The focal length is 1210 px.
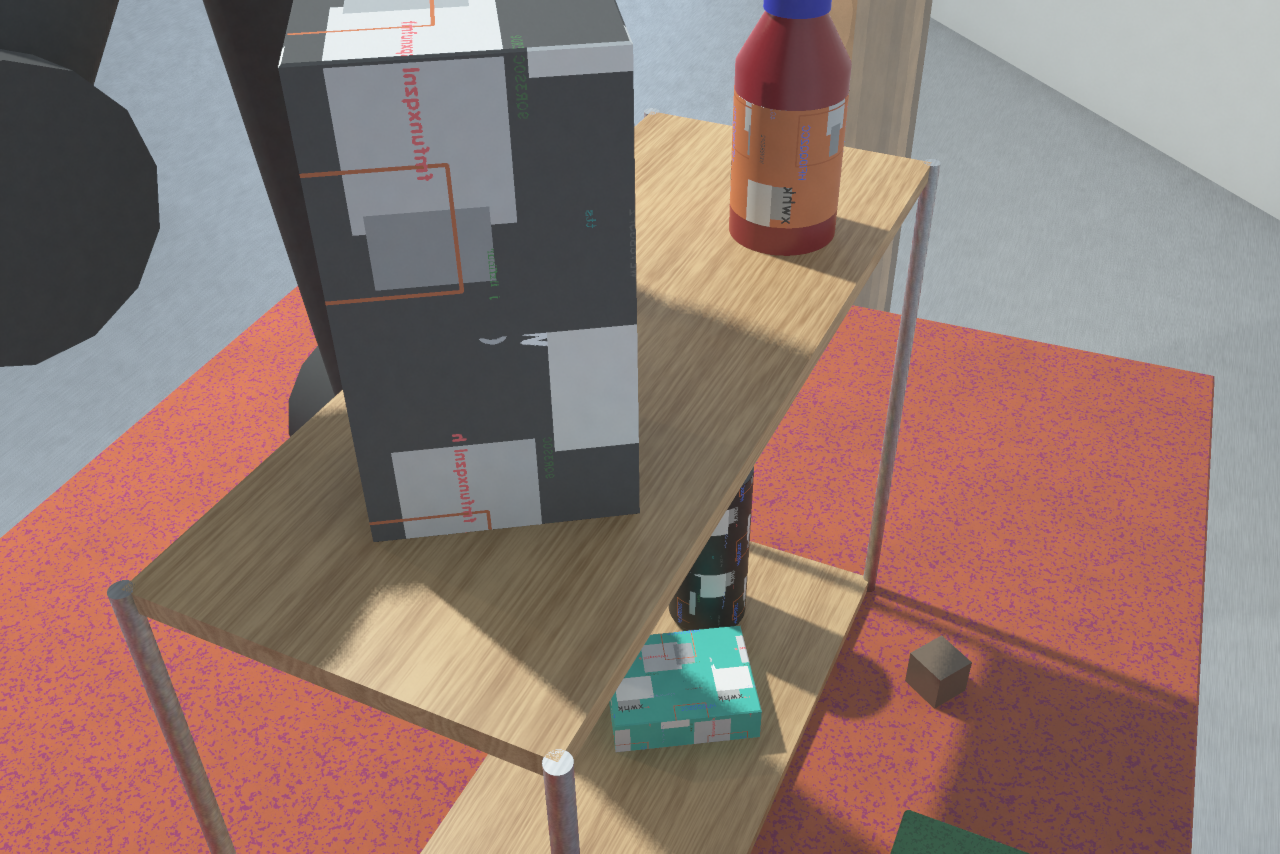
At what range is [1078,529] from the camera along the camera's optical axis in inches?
35.87

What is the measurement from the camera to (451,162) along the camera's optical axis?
34.6 cm

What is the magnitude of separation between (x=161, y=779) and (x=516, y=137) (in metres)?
0.56

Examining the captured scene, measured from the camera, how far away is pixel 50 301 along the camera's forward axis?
16.46 inches

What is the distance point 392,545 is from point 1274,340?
264.9cm

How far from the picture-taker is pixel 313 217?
1.148 feet

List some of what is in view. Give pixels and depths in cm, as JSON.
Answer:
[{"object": "cube", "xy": [938, 671], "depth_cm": 76.9}]

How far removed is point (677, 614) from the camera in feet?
2.68

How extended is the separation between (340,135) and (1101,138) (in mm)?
3471

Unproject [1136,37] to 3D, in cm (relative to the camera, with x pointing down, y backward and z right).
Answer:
(-107.6, -334.6, 137.1)

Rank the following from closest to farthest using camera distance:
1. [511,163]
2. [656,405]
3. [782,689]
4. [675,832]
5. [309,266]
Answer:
[511,163] → [656,405] → [309,266] → [675,832] → [782,689]

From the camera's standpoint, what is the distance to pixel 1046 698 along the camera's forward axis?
78.6 cm

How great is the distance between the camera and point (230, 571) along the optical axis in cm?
41.9

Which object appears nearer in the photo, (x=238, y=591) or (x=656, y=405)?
(x=238, y=591)

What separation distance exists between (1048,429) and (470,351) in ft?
2.41

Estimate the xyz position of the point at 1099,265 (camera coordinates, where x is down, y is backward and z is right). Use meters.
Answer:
(-0.384, -2.882, 1.093)

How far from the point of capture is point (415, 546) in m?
0.43

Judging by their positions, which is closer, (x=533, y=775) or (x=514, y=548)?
(x=514, y=548)
